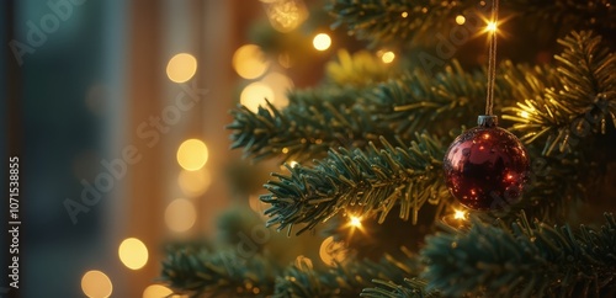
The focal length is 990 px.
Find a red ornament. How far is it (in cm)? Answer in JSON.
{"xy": [487, 166], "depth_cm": 68.5}
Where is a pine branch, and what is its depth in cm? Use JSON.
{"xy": [360, 184], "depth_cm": 70.7}
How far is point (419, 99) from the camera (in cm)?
81.6
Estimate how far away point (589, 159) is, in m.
0.804
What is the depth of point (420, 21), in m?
0.834
